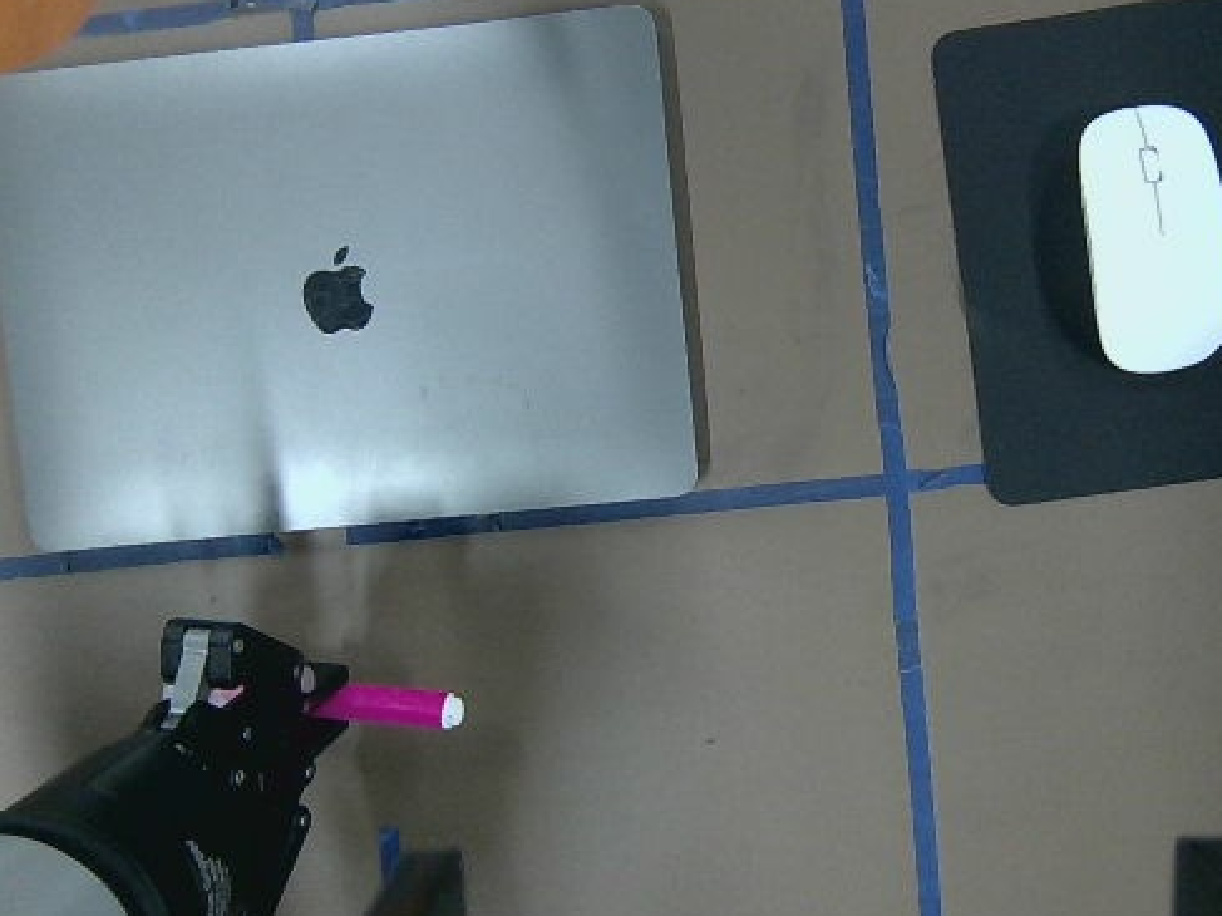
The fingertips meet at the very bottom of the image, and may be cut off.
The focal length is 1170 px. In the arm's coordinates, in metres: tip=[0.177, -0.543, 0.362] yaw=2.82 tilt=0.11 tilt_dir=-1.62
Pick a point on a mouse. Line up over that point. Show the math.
Mouse: pixel (1158, 234)
Where the gripper would land: (784, 582)
Error right in the picture ≈ 0.158 m
Error up in the picture ≈ 0.144 m
Picture right, in the arm's axes = (cos(yaw), sin(yaw)) = (cos(2.82), sin(2.82)) = (-0.949, 0.316)
Picture up, in the arm's axes = (-sin(yaw), cos(yaw)) = (-0.316, -0.949)
Move = error right · picture right + error up · picture up = 0.158 · (-0.949, 0.316) + 0.144 · (-0.316, -0.949) = (-0.195, -0.087) m
Goal = tip + move = (0.177, -0.543) + (-0.195, -0.087) = (-0.018, -0.630) m
Distance to move = √((-0.195)² + (-0.087)²) = 0.214 m
Lined up before the move (within 0.02 m)? 0.214 ≥ 0.02, so no
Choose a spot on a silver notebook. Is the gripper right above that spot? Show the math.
Silver notebook: pixel (322, 284)
Where the gripper would land: (784, 582)
Error right in the picture ≈ -0.198 m
Error up in the picture ≈ 0.135 m
Picture right, in the arm's axes = (cos(yaw), sin(yaw)) = (cos(2.82), sin(2.82)) = (-0.949, 0.316)
Picture up, in the arm's axes = (-sin(yaw), cos(yaw)) = (-0.316, -0.949)
Move = error right · picture right + error up · picture up = -0.198 · (-0.949, 0.316) + 0.135 · (-0.316, -0.949) = (0.145, -0.191) m
Goal = tip + move = (0.177, -0.543) + (0.145, -0.191) = (0.322, -0.734) m
Distance to move = √(0.145² + (-0.191)²) = 0.240 m
Lined up (within 0.02 m)? 0.240 ≥ 0.02, so no
